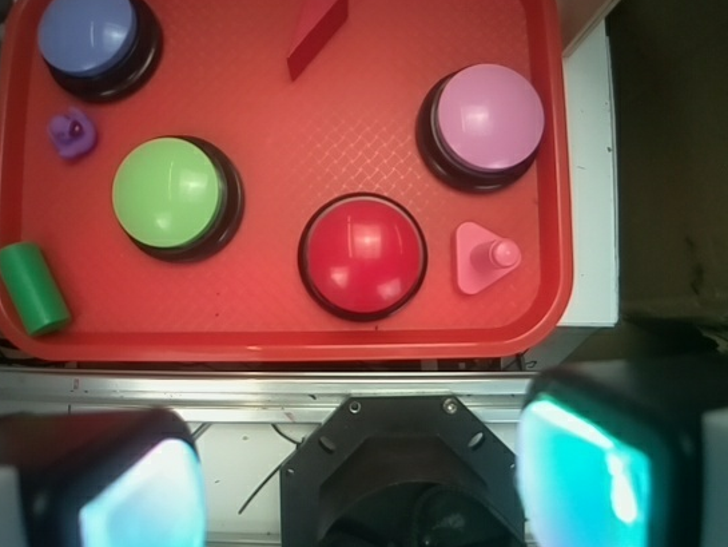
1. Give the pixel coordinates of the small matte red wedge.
<317, 28>
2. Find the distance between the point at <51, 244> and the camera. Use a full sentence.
From the look of it, the point at <51, 244> is 30.1 cm from the camera.
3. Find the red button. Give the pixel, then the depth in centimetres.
<362, 253>, 27.1 cm
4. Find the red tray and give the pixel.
<294, 333>
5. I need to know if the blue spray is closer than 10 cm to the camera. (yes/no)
I can't tell, because I don't see any blue spray.
